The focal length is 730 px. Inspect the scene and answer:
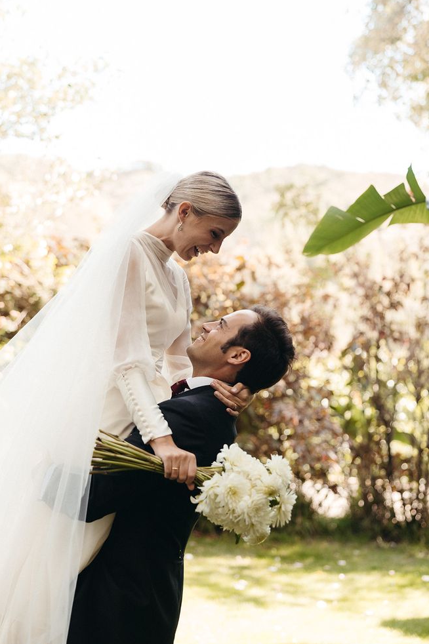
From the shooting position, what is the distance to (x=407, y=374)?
694cm

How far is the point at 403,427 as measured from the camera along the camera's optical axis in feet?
23.9

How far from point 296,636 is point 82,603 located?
2816mm

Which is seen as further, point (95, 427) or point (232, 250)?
point (232, 250)

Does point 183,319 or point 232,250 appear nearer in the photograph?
point 183,319

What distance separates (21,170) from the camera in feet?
24.4

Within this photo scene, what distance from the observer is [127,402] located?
84.5 inches

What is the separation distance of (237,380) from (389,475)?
5143mm

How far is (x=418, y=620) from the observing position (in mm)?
4744

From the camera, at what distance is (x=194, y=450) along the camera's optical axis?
214 cm

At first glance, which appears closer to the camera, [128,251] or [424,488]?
[128,251]

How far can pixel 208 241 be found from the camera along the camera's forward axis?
2.44 metres

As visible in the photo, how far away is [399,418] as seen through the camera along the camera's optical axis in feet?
23.7

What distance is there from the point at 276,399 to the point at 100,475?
202 inches

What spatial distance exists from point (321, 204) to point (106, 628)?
1498 centimetres

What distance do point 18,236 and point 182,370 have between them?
3.86 m

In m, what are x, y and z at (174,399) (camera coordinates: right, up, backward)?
(-0.12, -0.23, -2.17)

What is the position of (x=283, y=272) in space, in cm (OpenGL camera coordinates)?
(71, 51, -752)

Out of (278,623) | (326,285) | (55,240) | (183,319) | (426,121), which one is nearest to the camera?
(183,319)

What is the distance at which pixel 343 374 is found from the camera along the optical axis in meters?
7.43

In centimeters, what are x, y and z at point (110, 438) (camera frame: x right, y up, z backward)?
(-30, -34, -213)

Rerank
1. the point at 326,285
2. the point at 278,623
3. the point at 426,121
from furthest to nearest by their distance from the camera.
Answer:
the point at 426,121 → the point at 326,285 → the point at 278,623

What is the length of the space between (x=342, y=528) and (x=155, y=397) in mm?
5265
